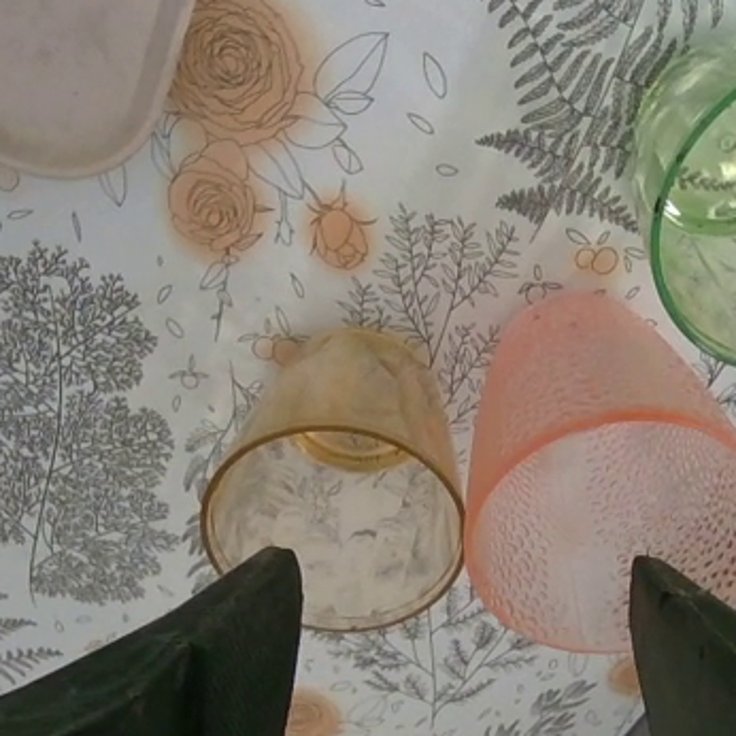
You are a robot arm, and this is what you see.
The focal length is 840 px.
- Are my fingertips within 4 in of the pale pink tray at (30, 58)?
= No.
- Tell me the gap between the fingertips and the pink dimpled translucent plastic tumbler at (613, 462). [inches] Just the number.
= 2.4
